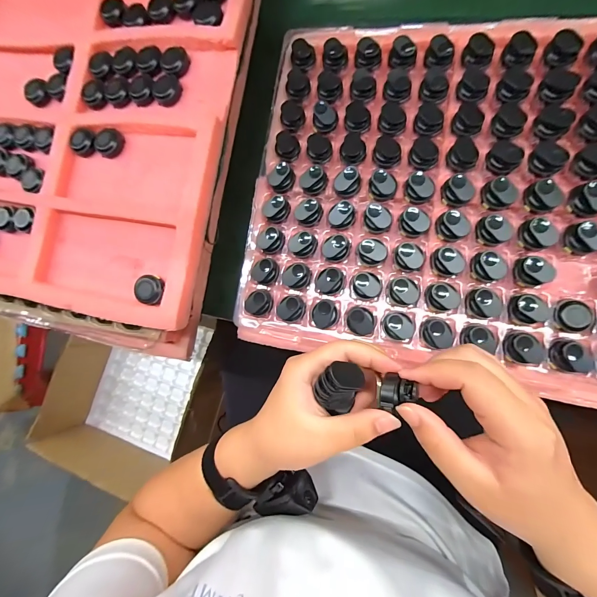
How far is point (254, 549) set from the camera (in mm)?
227

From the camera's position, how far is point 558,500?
0.523ft

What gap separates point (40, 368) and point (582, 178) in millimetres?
1168

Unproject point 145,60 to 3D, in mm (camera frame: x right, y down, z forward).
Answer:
(-165, -256, 313)

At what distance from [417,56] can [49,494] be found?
5.572 ft

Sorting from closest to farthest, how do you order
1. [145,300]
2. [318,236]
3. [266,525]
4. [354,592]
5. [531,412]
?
[531,412] → [354,592] → [266,525] → [145,300] → [318,236]

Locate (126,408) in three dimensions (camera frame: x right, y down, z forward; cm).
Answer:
(-48.8, 31.2, 82.5)

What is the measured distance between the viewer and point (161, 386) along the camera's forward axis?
2.650 ft

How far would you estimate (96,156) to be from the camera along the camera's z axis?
32.4 centimetres

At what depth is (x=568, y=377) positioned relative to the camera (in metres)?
0.261

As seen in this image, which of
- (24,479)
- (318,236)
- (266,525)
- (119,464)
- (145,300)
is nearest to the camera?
(266,525)

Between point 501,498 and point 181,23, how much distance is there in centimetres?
49.1

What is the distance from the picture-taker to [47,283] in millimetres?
318

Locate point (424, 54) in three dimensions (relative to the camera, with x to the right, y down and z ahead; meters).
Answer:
(0.134, -0.261, 0.311)

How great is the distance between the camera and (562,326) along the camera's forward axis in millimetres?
267

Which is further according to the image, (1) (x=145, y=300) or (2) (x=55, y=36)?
(2) (x=55, y=36)

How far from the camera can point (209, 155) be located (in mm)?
286

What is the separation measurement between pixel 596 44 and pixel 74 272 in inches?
22.34

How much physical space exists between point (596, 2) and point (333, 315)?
687 mm

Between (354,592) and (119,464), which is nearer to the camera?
(354,592)

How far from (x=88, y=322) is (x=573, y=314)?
49.0 cm

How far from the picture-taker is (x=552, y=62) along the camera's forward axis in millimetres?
285

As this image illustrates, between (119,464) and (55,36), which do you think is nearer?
(55,36)
